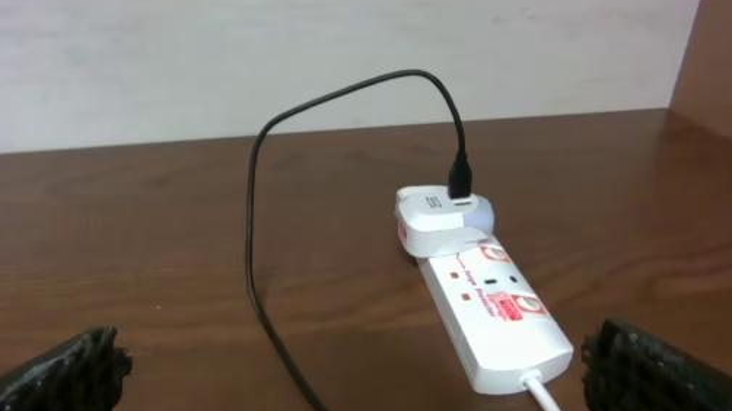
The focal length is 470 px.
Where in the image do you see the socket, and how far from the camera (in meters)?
[495, 308], 0.305 meters

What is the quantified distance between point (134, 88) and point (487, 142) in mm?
429

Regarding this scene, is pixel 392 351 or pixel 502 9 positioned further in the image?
pixel 502 9

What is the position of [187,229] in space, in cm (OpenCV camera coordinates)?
(-16.4, 2.2, 42.7)

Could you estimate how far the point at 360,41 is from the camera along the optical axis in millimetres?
571

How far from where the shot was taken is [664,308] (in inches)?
13.45

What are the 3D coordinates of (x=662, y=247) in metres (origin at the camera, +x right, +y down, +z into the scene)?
(0.247, 0.035, 0.404)

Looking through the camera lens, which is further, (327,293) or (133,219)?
(133,219)

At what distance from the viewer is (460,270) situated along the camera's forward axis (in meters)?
0.335

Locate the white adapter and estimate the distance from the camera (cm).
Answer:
(444,219), 34.6 cm

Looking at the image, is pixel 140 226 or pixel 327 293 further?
pixel 140 226

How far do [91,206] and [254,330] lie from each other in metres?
0.258

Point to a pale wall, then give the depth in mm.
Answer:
(248, 25), 538 mm

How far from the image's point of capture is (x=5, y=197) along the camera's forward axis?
480 millimetres

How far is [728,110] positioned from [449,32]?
1.169 feet

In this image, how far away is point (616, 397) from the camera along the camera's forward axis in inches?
3.29

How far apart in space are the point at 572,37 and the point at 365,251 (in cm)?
42.9

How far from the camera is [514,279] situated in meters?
0.331

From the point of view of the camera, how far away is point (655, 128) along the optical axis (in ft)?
2.010

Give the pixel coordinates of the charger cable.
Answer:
[250,268]

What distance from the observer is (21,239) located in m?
0.414
